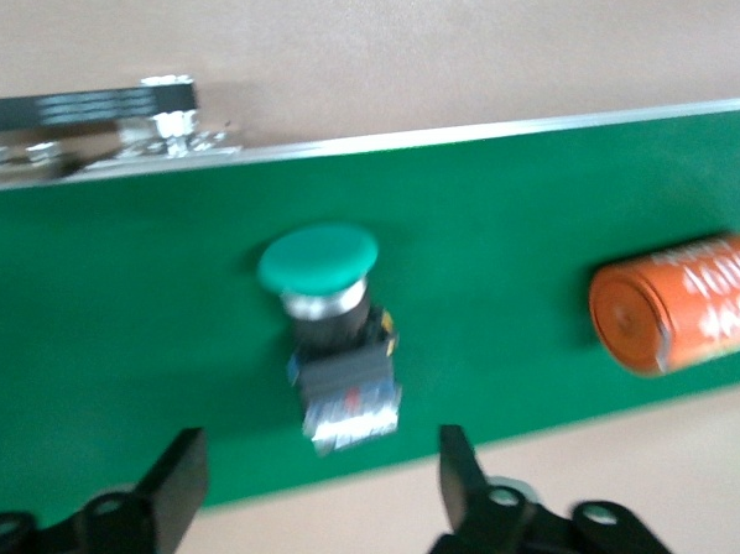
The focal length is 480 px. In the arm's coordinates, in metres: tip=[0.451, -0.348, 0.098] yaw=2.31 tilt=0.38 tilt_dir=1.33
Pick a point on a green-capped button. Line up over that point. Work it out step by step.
Green-capped button: at (318, 260)
Where the gripper would land: (315, 408)
Gap right in the image ≈ 0.006 m
Gap up in the image ≈ 0.055 m
Image right, in the arm's axes = (cos(yaw), sin(yaw)) = (cos(2.31), sin(2.31)) = (-0.674, 0.739)
Image up, in the arm's axes = (-sin(yaw), cos(yaw)) = (-0.739, -0.674)
Move = gap right × image right + gap up × image up = 0.006 × (-0.674, 0.739) + 0.055 × (-0.739, -0.674) = (-0.045, -0.033) m
Goal = tip + move = (0.451, -0.348) + (-0.045, -0.033) = (0.406, -0.381) m
Distance to move = √((-0.045)² + (-0.033)²) = 0.056 m
Already lined up (within 0.02 m)? 0.056 ≥ 0.02, so no
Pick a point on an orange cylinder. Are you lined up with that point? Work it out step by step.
Orange cylinder: at (667, 309)
Where the gripper would land: (315, 408)
Gap right in the image ≈ 0.139 m
Gap up in the image ≈ 0.029 m
Image right, in the arm's axes = (cos(yaw), sin(yaw)) = (cos(2.31), sin(2.31)) = (-0.674, 0.739)
Image up, in the arm's axes = (-sin(yaw), cos(yaw)) = (-0.739, -0.674)
Move = gap right × image right + gap up × image up = 0.139 × (-0.674, 0.739) + 0.029 × (-0.739, -0.674) = (-0.115, 0.083) m
Goal = tip + move = (0.451, -0.348) + (-0.115, 0.083) = (0.336, -0.265) m
Distance to move = √((-0.115)² + 0.083²) = 0.142 m
Lined up (within 0.02 m)? 0.142 ≥ 0.02, so no
